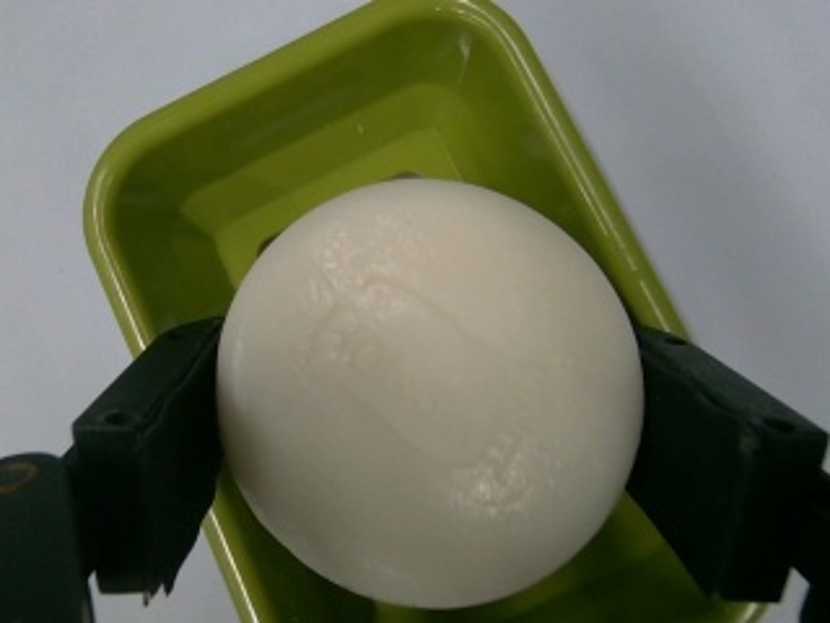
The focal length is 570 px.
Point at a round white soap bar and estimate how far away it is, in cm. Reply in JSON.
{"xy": [431, 380], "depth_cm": 6.7}
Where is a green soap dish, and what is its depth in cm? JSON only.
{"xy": [408, 92], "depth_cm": 12.2}
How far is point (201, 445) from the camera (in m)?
0.08
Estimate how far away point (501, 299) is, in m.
0.07
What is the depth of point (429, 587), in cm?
6.8
